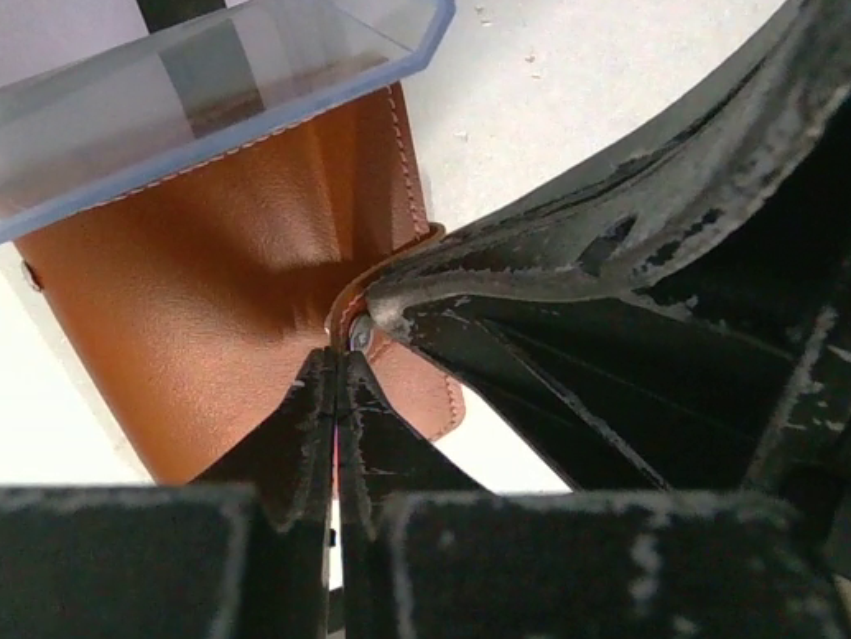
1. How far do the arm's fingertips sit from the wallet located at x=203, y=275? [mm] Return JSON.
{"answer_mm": 34}
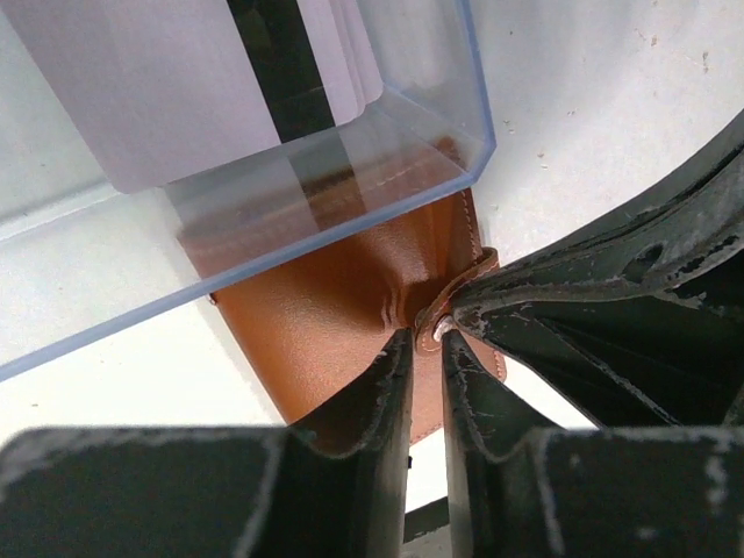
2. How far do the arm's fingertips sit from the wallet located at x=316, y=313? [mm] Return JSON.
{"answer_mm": 33}
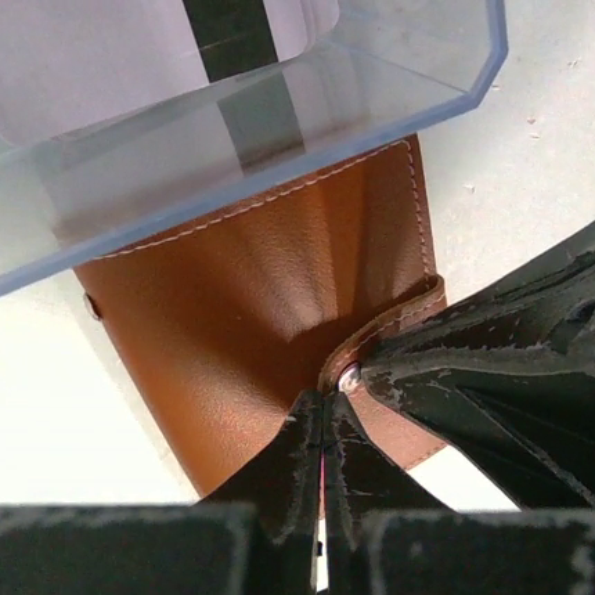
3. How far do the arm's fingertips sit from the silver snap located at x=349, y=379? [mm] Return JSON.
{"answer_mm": 10}
